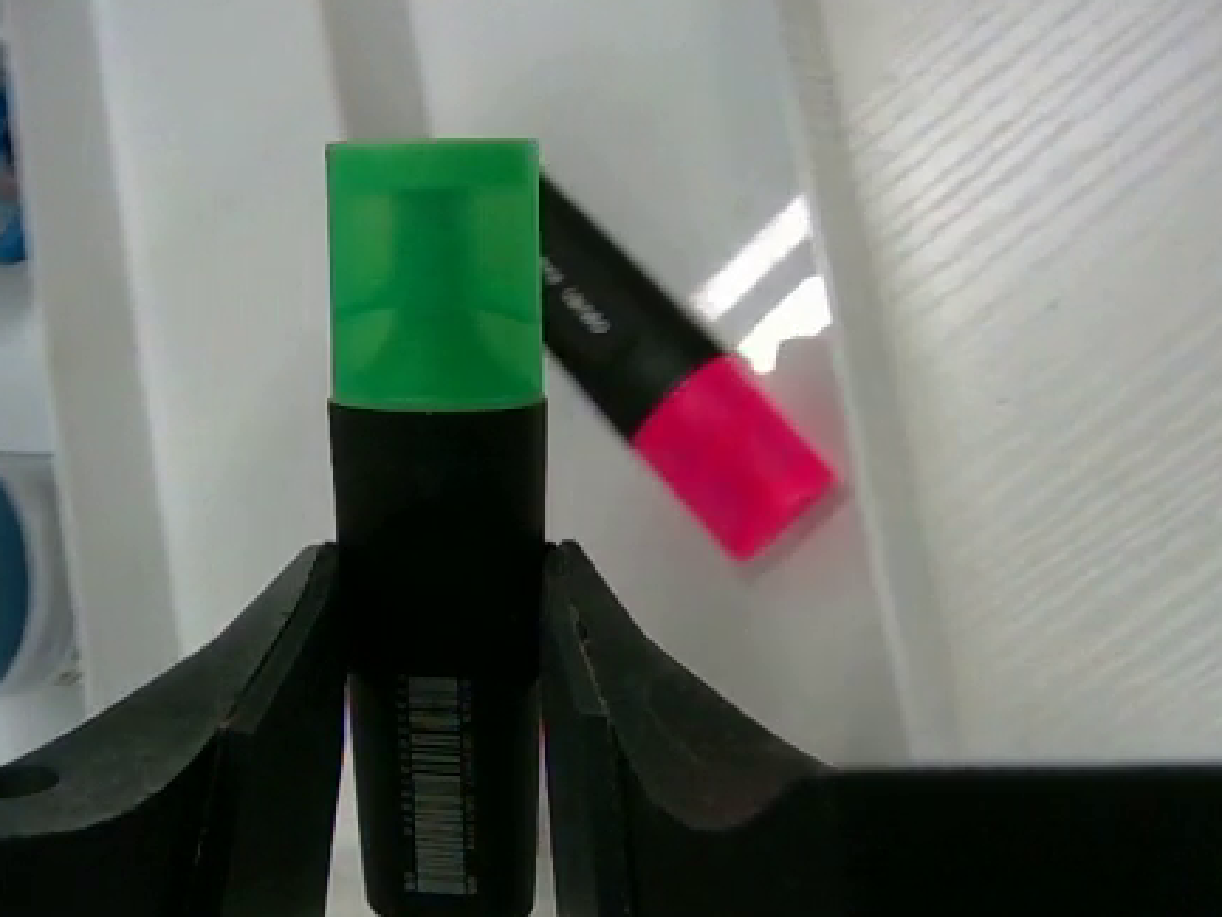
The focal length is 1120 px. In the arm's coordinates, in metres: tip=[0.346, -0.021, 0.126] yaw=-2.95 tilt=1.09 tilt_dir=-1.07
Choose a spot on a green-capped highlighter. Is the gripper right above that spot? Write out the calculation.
Green-capped highlighter: pixel (436, 218)
Going straight down, the gripper lands at: (691, 565)
Offset right in the image ≈ 0.018 m (as if seen from straight overhead; perspective puts the point's pixel left of the landing spot)
Offset up in the image ≈ 0.036 m
Image right, in the arm's axes = (cos(yaw), sin(yaw)) = (cos(-2.95), sin(-2.95)) = (-0.982, -0.190)
Image up, in the arm's axes = (-sin(yaw), cos(yaw)) = (0.190, -0.982)
Move = offset right · image right + offset up · image up = 0.018 · (-0.982, -0.190) + 0.036 · (0.190, -0.982) = (-0.011, -0.039) m
Target = tip + move = (0.346, -0.021) + (-0.011, -0.039) = (0.335, -0.060) m
Length of the move = √((-0.011)² + (-0.039)²) = 0.041 m
Lined up (within 0.02 m)? 0.041 ≥ 0.02, so no
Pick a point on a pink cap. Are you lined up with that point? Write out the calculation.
Pink cap: pixel (718, 441)
Going straight down, the gripper lands at: (691, 565)
Offset right in the image ≈ 0.014 m
Offset up in the image ≈ 0.023 m
Image right, in the arm's axes = (cos(yaw), sin(yaw)) = (cos(-2.95), sin(-2.95)) = (-0.982, -0.190)
Image up, in the arm's axes = (-sin(yaw), cos(yaw)) = (0.190, -0.982)
Move = offset right · image right + offset up · image up = 0.014 · (-0.982, -0.190) + 0.023 · (0.190, -0.982) = (-0.009, -0.025) m
Target = tip + move = (0.346, -0.021) + (-0.009, -0.025) = (0.337, -0.046) m
Length of the move = √((-0.009)² + (-0.025)²) = 0.027 m
Lined up (within 0.02 m)? 0.027 ≥ 0.02, so no
